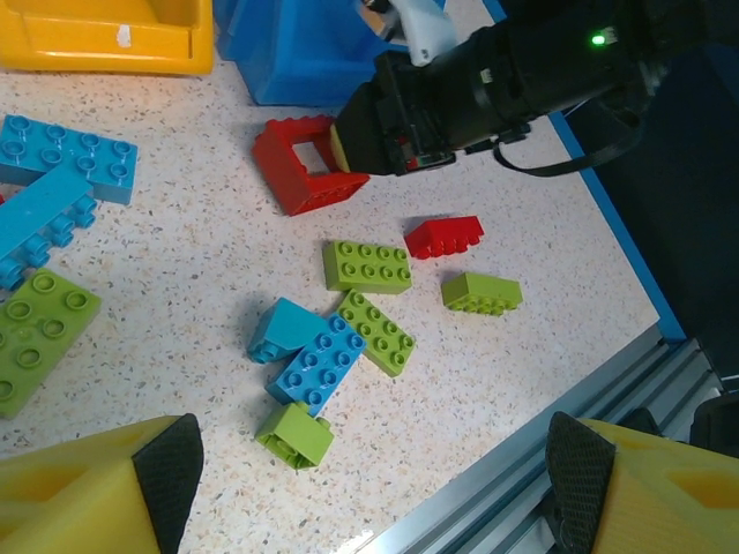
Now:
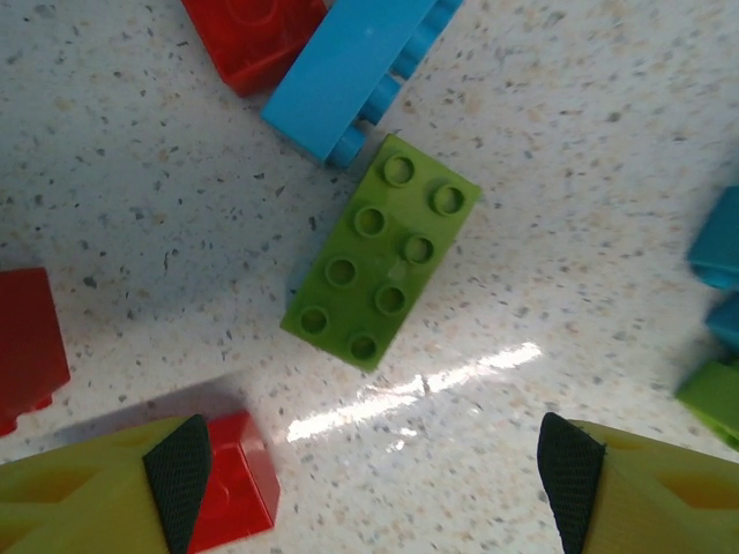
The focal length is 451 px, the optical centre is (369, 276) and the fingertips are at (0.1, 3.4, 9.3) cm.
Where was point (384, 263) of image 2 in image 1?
[26, 334]
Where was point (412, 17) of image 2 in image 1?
[55, 210]
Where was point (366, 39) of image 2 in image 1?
[25, 216]
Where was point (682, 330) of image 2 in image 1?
[253, 394]
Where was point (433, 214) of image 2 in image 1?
[66, 308]
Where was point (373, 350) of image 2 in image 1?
[10, 391]
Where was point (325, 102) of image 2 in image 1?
out of view
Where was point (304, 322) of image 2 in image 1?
out of view
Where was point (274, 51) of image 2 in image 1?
out of view
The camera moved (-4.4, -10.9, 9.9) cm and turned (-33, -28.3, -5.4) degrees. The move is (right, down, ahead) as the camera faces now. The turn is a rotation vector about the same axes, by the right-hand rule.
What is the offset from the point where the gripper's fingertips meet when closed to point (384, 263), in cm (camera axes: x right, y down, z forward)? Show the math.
Match in image 1: (26, 334)
Lens distortion: small
Corrected for the turn = (26, 334) rotated by (33, 28.3, 5.4) degrees = (292, 50)
Disparity in y = 50 - 263 = -213 px
Pixels from centre = 50 - 276 = -226 px
Depth = (focal length · move down - pixels from centre · move ahead) / disparity = (451 · (-10.9) - (-226) · 9.9) / (-213) = (-4915.9 - (-2237.4)) / (-213) = -2678.5 / (-213) = 12.6 cm
Right of the camera = (x - centre x) · depth / focal length = (384 - 369) · 12.6 / 451 = 0.4 cm
Down from the camera = (y - centre y) · depth / focal length = (263 - 276) · 12.6 / 451 = -0.4 cm
Offset = (right, down, depth) - fingertips = (0.4, -0.4, 12.6) - (0.1, 3.4, 9.3) = (0.3, -3.8, 3.3) cm
Would closing now pinch that exact spot? no
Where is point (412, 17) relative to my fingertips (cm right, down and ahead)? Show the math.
Match in image 1: (55, 210)
Lens distortion: small
Corrected for the turn = (55, 210) rotated by (33, 28.3, 5.4) degrees = (299, -96)
Disparity in x = 299 - 412 = -113 px
Pixels from centre = 299 - 369 = -70 px
Depth = (focal length · move right - pixels from centre · move ahead) / disparity = (451 · (-4.4) - (-70) · 9.9) / (-113) = (-1984.4 - (-693)) / (-113) = -1291.4 / (-113) = 11.4 cm
Right of the camera = (x - centre x) · depth / focal length = (412 - 369) · 11.4 / 451 = 1.1 cm
Down from the camera = (y - centre y) · depth / focal length = (17 - 276) · 11.4 / 451 = -6.5 cm
Offset = (right, down, depth) - fingertips = (1.1, -6.5, 11.4) - (0.1, 3.4, 9.3) = (1.0, -9.9, 2.1) cm
Would closing now pinch that exact spot? no
